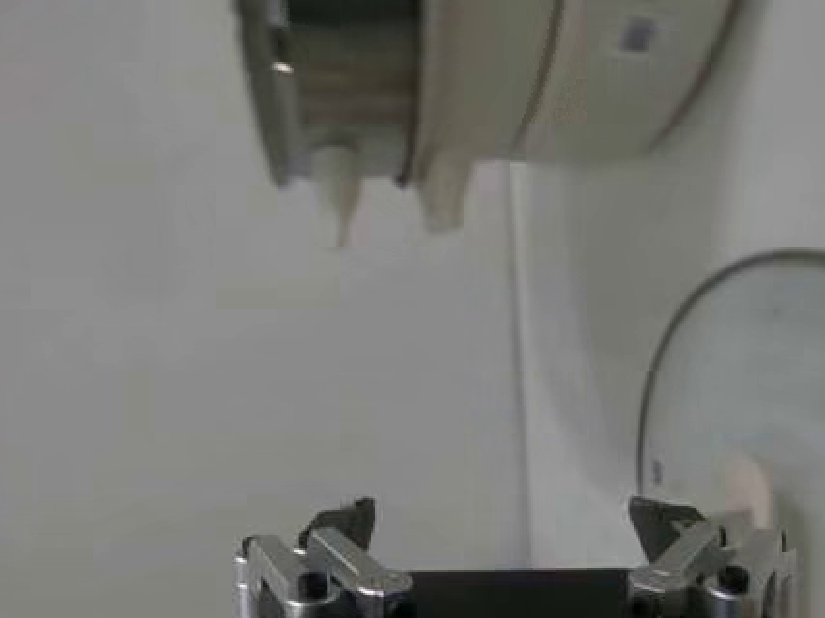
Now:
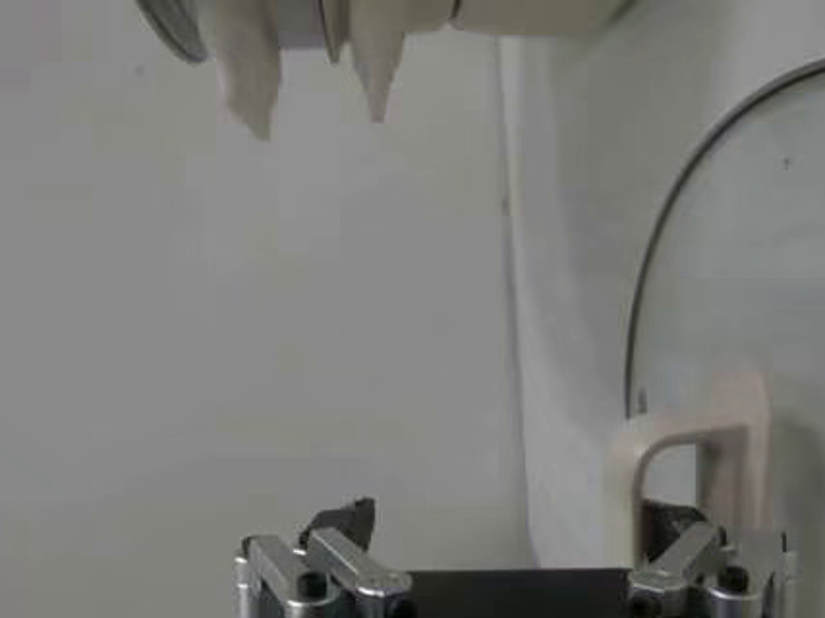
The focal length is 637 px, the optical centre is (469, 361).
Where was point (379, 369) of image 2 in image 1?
[400, 426]
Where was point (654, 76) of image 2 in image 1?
[663, 215]
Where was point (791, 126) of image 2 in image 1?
[778, 287]
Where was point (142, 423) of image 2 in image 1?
[183, 479]
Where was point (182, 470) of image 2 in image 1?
[220, 521]
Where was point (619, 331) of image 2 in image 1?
[630, 408]
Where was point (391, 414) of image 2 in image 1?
[410, 466]
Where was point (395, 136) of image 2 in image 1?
[415, 218]
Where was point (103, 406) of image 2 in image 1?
[148, 464]
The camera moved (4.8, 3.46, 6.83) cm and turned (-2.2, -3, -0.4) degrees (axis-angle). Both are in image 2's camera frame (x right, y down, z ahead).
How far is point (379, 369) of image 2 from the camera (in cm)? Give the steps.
Match in image 1: (400, 426)
Lens distortion: small
Without the rotation = (400, 426) rotated by (2.2, 3, 0.4) degrees = (433, 401)
Shift in x = 433 - 379 = 54 px
Pixels from centre = 433 - 469 = -36 px
Depth = (focal length * move right - pixels from centre * move ahead) / shift = (637 * 4.8 - (-36) * 6.83) / 54 = (3057.6 - (-245.88)) / 54 = 3303.48 / 54 = 61.2 cm
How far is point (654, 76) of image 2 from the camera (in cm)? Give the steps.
Match in image 1: (663, 215)
Lens distortion: small
Without the rotation = (663, 215) rotated by (2.2, 3, 0.4) degrees = (703, 188)
Shift in y = 188 - 76 = 112 px
Pixels from centre = 188 - 361 = -173 px
Depth = (focal length * move down - pixels from centre * move ahead) / shift = (637 * 3.46 - (-173) * 6.83) / 112 = (2204.02 - (-1181.59)) / 112 = 3385.61 / 112 = 30.2 cm
